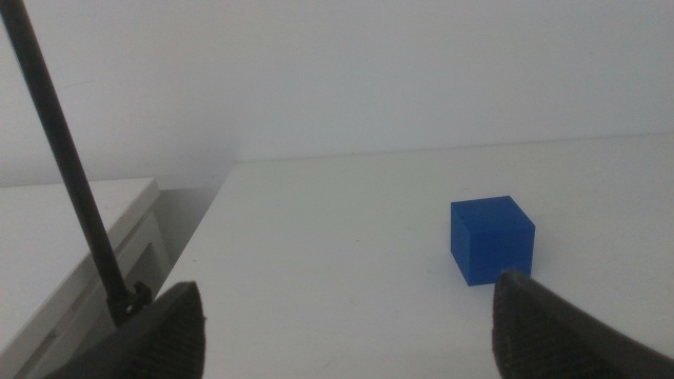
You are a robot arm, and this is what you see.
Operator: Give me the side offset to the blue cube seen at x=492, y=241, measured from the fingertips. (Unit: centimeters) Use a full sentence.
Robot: The side offset from the fingertips to the blue cube seen at x=492, y=241 works out to 11.5 centimeters to the right.
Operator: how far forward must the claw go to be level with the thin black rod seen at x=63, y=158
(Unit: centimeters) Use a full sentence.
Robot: The fingertips would draw level with the thin black rod seen at x=63, y=158 after a forward move of 30.5 centimeters.
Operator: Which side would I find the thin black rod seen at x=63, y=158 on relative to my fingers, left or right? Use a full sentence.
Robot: The thin black rod seen at x=63, y=158 is positioned to the gripper's left.
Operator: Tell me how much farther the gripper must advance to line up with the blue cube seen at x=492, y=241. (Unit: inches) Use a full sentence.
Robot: The approach depth from the fingertips to the blue cube seen at x=492, y=241 is about 8.9 inches.
